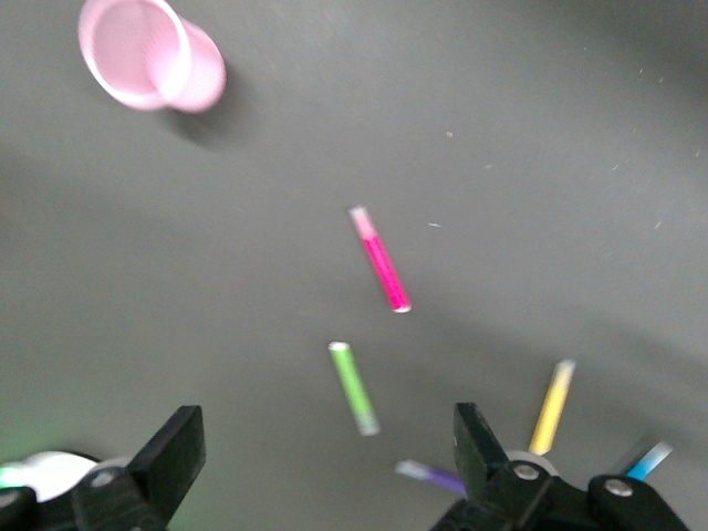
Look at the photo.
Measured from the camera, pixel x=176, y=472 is 12.9 centimetres away.
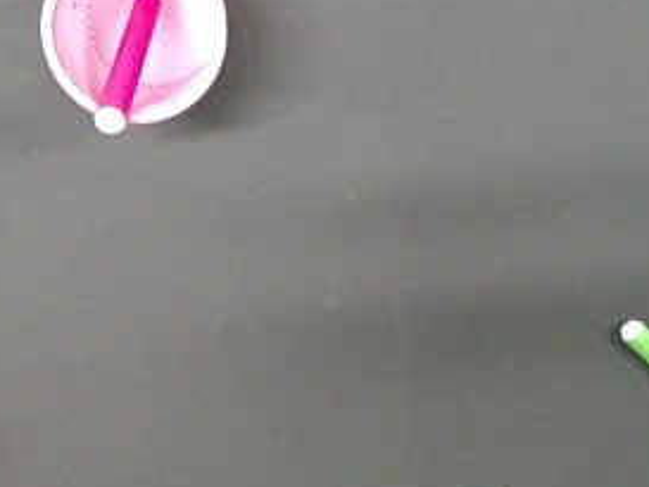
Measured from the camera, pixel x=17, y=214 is 55.9 centimetres away.
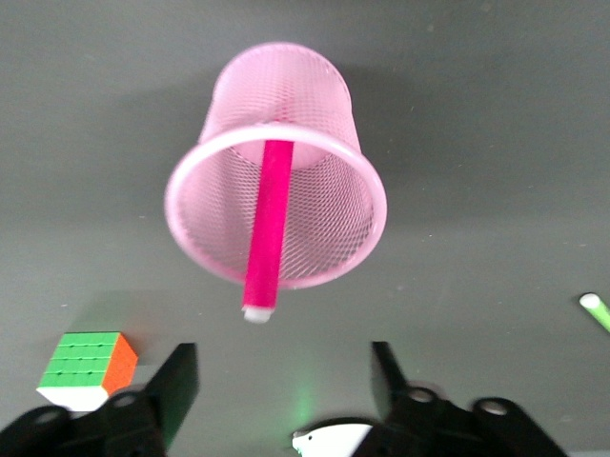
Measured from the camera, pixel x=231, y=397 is 52.0 centimetres away.
